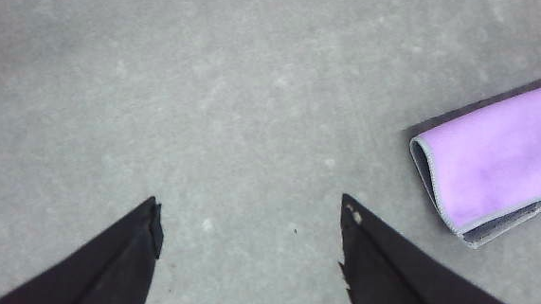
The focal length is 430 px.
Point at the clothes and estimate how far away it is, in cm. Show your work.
Position in the image: (489, 164)
Opposite edges: (471, 111), (518, 224)
Apparent size = sqrt((518 - 471)^2 + (224 - 111)^2) = 122 px
True size: about 12.3 cm
Depth = focal length * true size / apparent size = 430 * 12.3 / 122 = 43.4 cm
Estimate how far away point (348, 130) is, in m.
0.411
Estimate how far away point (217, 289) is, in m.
0.374
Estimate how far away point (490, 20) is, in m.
0.453
